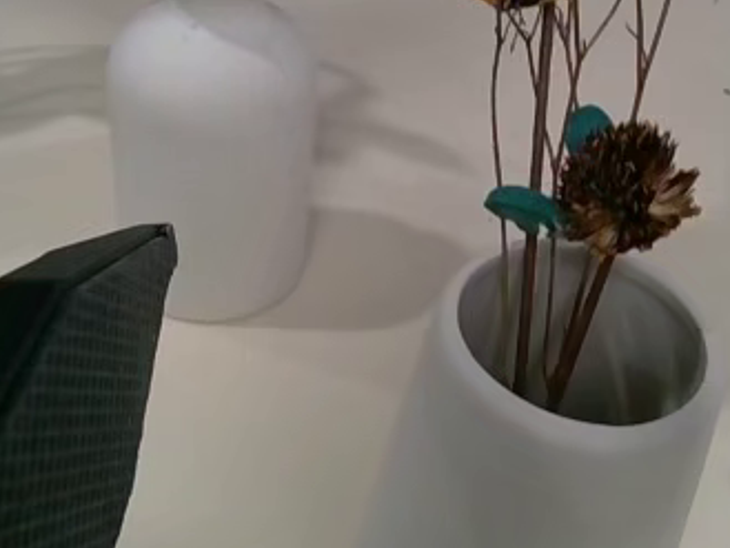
- How far does the camera sit from the spot at (96,522)?
a. 0.283 meters b. 0.044 meters c. 0.152 meters d. 0.081 meters
- d
- Between the spot at (183,205) and the spot at (189,329), what's the distance?
a. 0.093 meters b. 0.157 meters c. 0.055 meters d. 0.032 meters
- c
- Estimate the distance between the camera and the spot at (571,398).
a. 0.371 meters b. 0.202 meters
- b
- The spot at (189,329) is how far from the camera?
a. 0.196 meters b. 0.347 meters
- b
- What depth does the camera see the spot at (183,205) at?
a. 0.038 meters b. 0.157 meters c. 0.077 meters d. 0.317 meters
- d
- Distance of the spot at (575,203) from the lens?
a. 0.172 meters b. 0.246 meters
- a
- I'd like the distance from the camera to the spot at (396,254).
a. 0.388 meters b. 0.545 meters
- a
- Could you tell me how far apart the spot at (396,254) and the spot at (96,522) really are?
a. 0.310 meters b. 0.491 meters
- a
